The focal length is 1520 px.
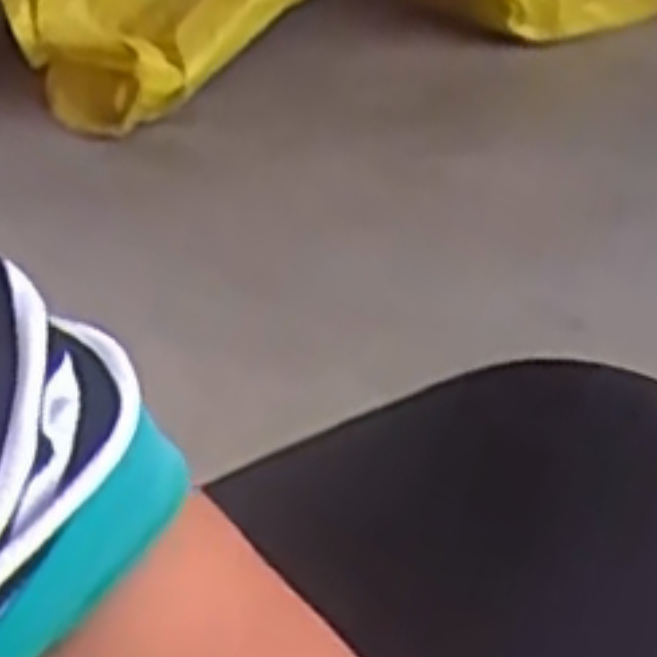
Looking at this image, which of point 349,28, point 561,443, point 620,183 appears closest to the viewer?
point 561,443

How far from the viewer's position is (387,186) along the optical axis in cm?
155.8

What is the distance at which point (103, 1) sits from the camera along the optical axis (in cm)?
174.1

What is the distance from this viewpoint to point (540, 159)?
4.845 ft

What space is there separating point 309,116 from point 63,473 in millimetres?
1523

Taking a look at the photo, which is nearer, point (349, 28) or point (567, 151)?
point (567, 151)

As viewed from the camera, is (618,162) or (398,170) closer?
(618,162)

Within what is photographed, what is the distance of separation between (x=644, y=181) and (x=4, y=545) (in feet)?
3.677

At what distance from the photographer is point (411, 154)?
5.219ft

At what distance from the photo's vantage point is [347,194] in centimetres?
158.8

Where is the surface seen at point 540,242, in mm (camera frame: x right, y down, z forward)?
(194, -78, 1402)

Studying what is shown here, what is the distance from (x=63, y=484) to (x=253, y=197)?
1.411m

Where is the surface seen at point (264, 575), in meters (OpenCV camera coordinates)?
(-0.012, 0.047, 0.285)

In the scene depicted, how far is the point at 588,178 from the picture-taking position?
139.7cm

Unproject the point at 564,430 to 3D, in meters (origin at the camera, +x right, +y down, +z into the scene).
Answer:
(0.057, 0.025, 0.365)

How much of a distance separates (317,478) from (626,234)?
0.977 m

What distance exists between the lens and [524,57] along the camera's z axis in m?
1.696

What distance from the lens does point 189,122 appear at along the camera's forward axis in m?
1.734

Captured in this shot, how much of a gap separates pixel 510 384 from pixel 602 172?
1.060 meters

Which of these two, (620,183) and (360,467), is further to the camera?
(620,183)

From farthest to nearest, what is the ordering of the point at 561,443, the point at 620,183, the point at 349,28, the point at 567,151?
1. the point at 349,28
2. the point at 567,151
3. the point at 620,183
4. the point at 561,443

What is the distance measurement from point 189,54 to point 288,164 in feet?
0.509

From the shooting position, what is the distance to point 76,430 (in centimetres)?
26.4
